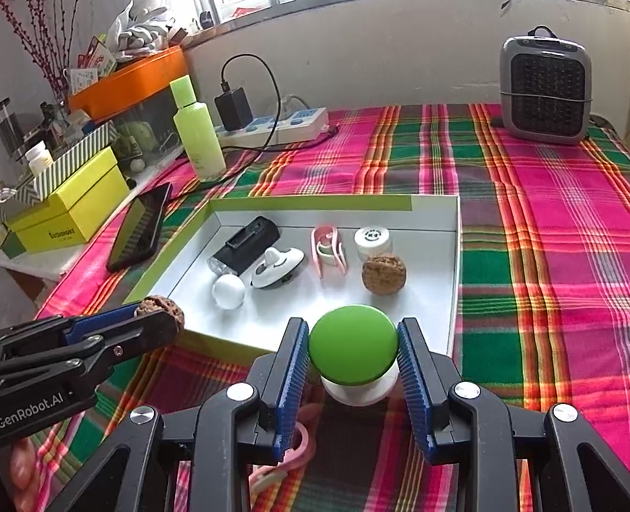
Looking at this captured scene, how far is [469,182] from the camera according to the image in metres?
0.289

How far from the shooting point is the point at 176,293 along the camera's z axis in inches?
11.11

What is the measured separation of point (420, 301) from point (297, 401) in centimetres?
14.4

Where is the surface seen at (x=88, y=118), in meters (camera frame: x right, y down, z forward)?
(-0.492, -0.282, 0.544)

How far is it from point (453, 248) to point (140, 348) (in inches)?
8.62

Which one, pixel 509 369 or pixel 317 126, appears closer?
pixel 509 369

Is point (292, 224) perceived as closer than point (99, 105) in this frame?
Yes

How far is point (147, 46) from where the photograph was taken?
47.5cm

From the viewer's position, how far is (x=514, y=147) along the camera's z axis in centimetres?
32.9

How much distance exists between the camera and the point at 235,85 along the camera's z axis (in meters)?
0.644

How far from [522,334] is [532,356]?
0.054 feet

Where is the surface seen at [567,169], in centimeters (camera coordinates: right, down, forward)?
(27.2, -9.3, 27.5)

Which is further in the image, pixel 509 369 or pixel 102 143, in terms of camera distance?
pixel 102 143

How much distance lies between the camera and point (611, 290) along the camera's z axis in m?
0.164

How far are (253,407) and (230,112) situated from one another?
1.705 ft

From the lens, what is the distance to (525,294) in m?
0.188

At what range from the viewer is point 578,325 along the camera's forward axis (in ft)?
0.517

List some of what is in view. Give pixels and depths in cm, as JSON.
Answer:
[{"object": "green-capped knob", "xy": [353, 343], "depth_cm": 11.5}]
